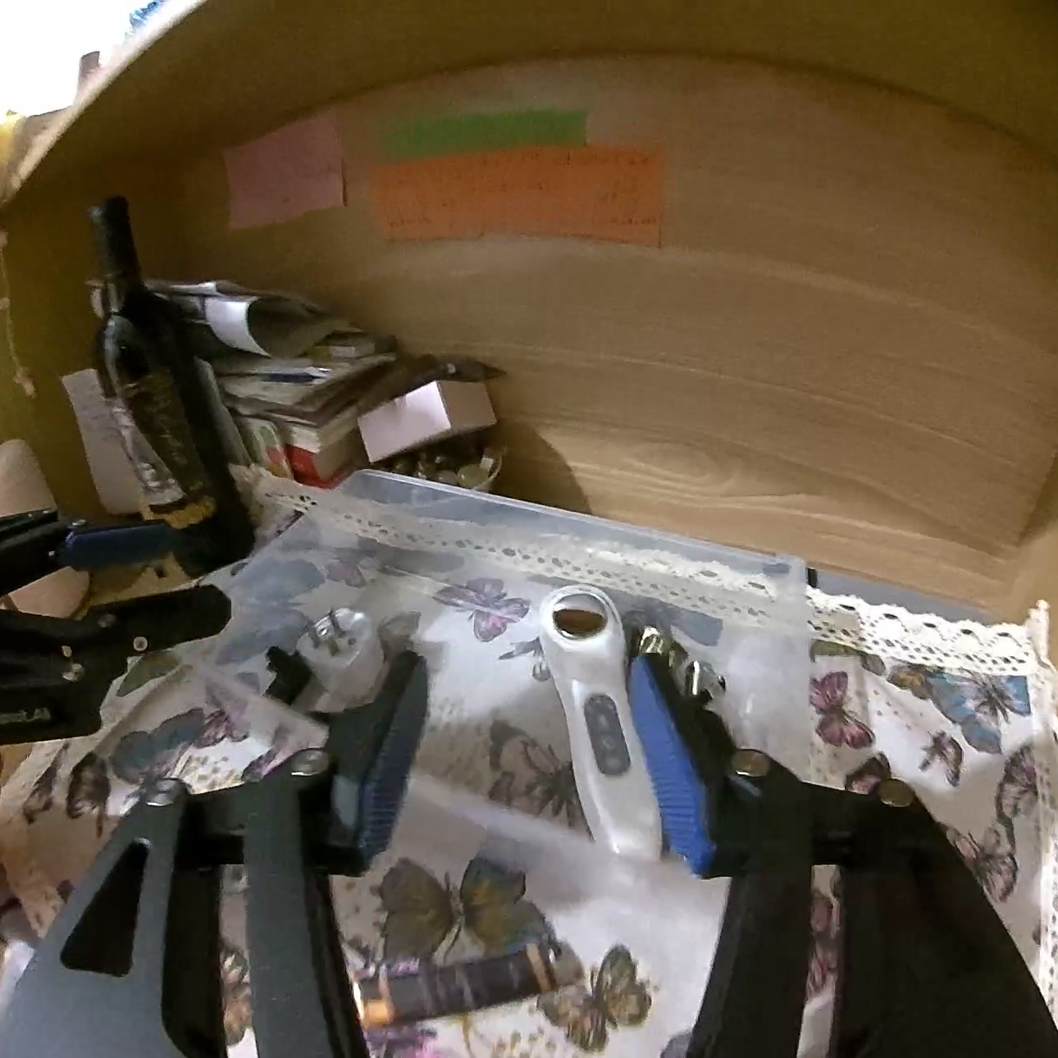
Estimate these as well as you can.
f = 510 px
Someone wants to drag the dark bottle to the butterfly cloth @ (x=837, y=735). Do they drag it right or left in the picture?
Answer: right
Work out the camera-relative left/right, up/down and forward/back move that takes the box @ (x=432, y=412) to the spot where the butterfly cloth @ (x=837, y=735) is. (Unit: inches) Positive means right and down and forward.
Answer: [8.9, 7.3, -3.8]
To get the dark bottle to the butterfly cloth @ (x=837, y=735), which way does it have to go in the frame: down or up?
Answer: down
